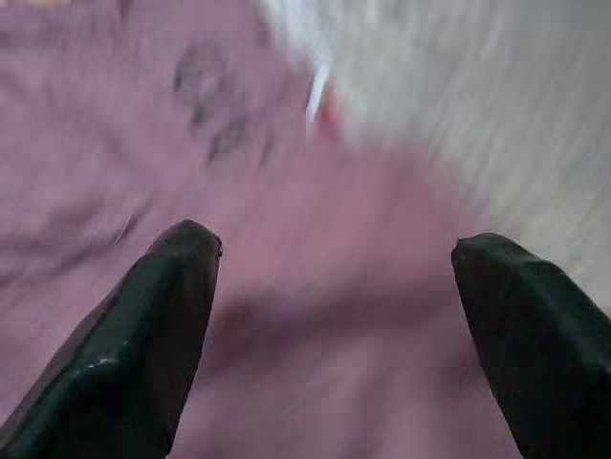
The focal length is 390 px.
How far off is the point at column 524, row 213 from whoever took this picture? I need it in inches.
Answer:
9.6 in.
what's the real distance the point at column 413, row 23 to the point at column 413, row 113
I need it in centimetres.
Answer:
17.2 cm.
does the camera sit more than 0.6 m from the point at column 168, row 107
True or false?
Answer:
False.
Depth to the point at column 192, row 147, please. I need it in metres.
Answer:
0.242 m.
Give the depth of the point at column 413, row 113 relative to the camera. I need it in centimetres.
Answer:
30.9 cm.
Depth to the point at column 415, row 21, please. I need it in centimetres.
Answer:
42.2 cm.
